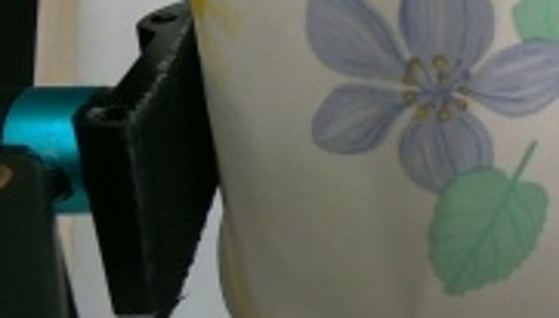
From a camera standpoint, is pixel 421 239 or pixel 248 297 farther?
pixel 248 297

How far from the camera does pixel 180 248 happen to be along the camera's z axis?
0.316 feet

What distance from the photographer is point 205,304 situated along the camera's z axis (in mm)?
181

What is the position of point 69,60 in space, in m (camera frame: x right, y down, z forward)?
(-0.062, -0.030, 0.210)

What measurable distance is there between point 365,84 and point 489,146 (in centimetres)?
1.6

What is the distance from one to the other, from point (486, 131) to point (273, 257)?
0.03 meters

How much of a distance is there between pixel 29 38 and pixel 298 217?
0.29 metres

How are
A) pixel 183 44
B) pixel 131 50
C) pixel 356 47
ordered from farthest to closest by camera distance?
pixel 131 50, pixel 183 44, pixel 356 47

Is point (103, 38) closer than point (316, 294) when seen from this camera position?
No

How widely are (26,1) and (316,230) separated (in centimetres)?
30.9

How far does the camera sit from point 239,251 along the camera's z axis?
0.10m

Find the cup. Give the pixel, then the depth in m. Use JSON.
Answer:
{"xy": [421, 66], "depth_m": 0.070}

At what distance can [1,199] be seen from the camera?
0.07 metres

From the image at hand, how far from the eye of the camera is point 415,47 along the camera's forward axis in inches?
2.75

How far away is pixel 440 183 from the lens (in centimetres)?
7.6

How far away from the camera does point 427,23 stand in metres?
0.07

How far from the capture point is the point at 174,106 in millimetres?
92

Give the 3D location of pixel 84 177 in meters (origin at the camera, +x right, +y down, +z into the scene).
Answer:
(-0.023, 0.002, 0.084)
